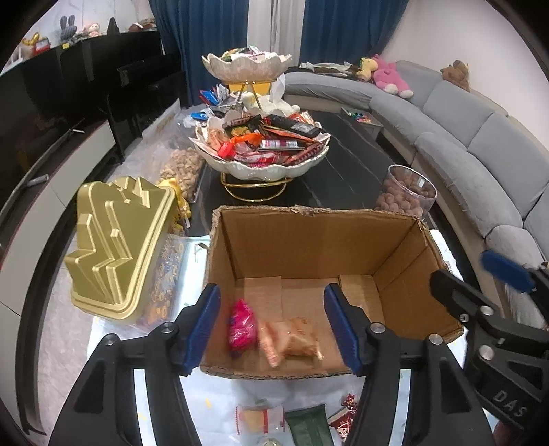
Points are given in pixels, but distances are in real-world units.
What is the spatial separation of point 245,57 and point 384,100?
1509 millimetres

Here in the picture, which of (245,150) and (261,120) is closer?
(245,150)

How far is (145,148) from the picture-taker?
0.996 feet

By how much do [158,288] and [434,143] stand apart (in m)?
1.29

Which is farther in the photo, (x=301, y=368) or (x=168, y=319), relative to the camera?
(x=168, y=319)

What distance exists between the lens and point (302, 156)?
1.190ft

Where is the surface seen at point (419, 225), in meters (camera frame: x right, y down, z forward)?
(0.173, -0.009, 0.204)

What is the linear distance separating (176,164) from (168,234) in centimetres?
26.9

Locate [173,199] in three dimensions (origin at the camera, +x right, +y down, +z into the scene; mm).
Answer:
(-143, -49, 281)

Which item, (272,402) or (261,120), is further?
(261,120)

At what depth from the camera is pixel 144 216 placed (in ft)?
0.76

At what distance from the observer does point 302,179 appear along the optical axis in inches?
18.95

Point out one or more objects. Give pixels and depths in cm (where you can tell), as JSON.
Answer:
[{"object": "grey sofa", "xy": [480, 137]}, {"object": "peach packet", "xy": [271, 343], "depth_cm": 21.8}, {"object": "brown packet", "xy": [304, 338], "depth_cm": 22.5}, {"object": "open cardboard box", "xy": [309, 240], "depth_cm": 23.7}, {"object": "pink packet", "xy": [242, 324], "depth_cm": 23.7}, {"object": "gold box", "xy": [117, 247], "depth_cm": 18.7}]

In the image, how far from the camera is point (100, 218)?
0.17 meters

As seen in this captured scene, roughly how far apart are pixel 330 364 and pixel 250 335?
0.11 m

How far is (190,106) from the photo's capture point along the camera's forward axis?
78.59 inches

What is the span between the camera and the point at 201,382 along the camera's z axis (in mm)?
213

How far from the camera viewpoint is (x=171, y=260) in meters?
0.28
